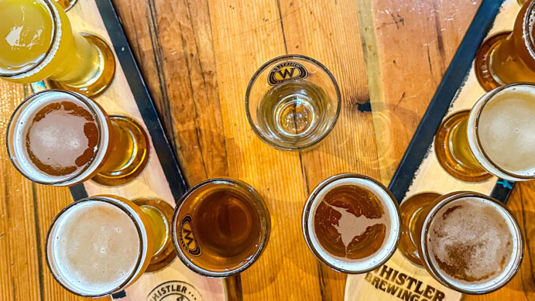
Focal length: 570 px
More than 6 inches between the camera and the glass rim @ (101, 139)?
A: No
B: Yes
B
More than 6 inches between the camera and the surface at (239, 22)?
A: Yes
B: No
A
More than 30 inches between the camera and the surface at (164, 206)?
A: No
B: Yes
A
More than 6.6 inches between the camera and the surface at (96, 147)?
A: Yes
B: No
A
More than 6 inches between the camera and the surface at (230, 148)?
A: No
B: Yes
B
